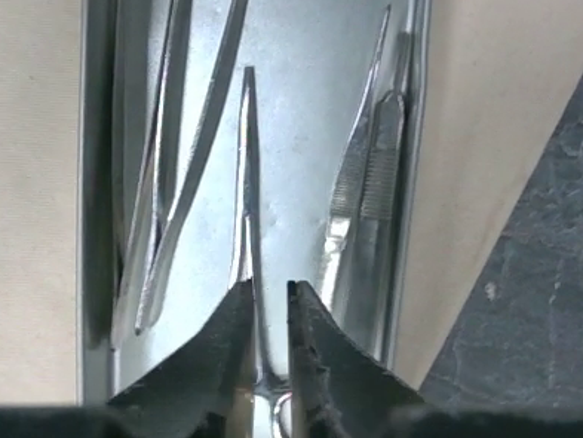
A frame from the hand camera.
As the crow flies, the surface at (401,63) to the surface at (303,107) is 3.1 cm.
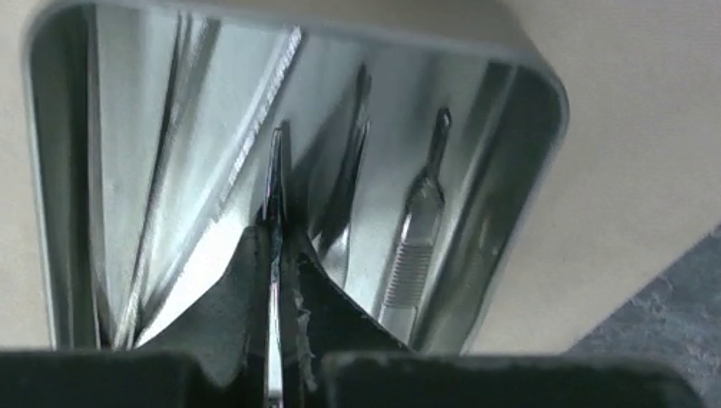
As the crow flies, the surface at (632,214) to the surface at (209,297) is 9.8 cm.
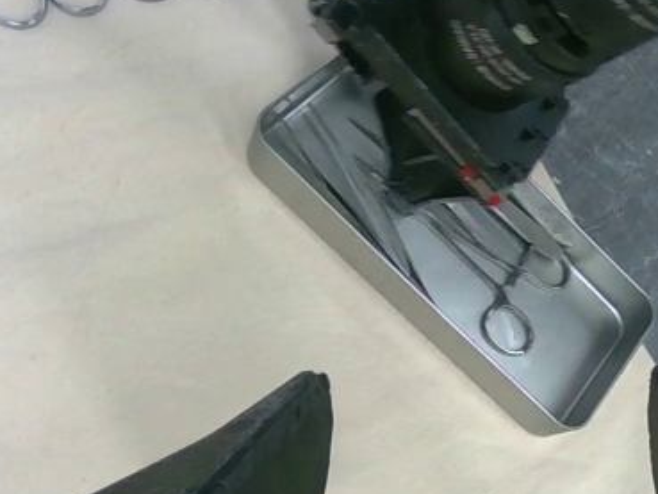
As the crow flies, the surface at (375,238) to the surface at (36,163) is 14.2 cm.
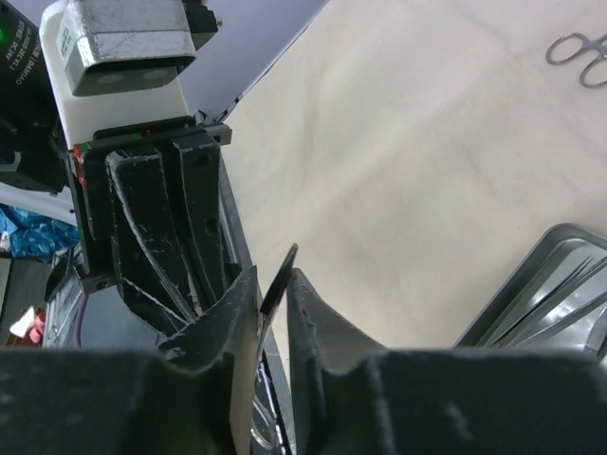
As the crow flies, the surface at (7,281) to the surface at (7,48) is 442.4 cm.
